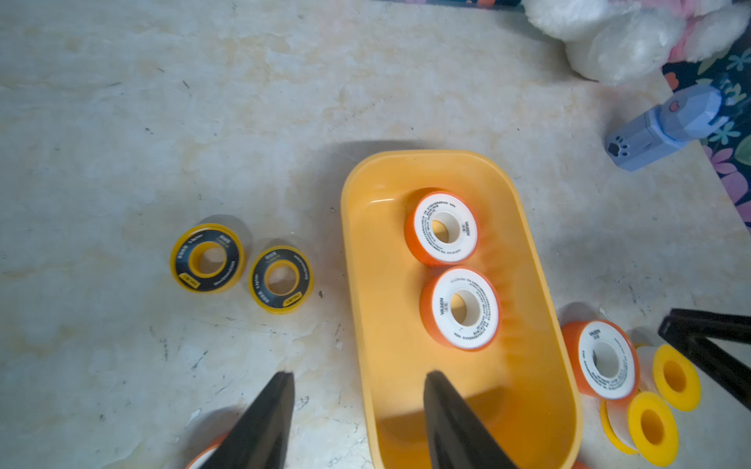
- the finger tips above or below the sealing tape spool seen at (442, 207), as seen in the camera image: below
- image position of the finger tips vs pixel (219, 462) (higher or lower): higher
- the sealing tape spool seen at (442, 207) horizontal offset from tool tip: 76 mm to the right
